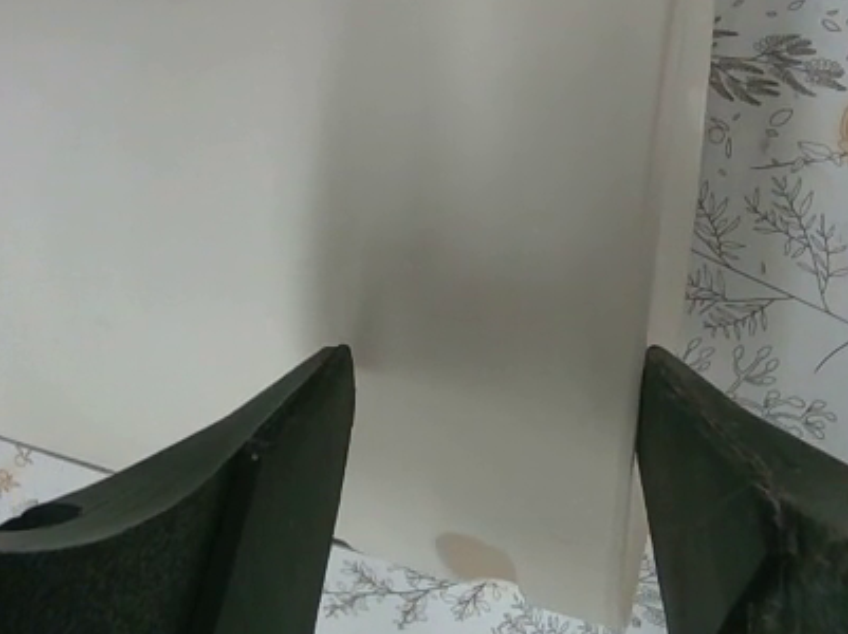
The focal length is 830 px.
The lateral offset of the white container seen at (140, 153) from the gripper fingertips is 7.0 centimeters to the left.
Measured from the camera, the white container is 16.3 centimeters away.
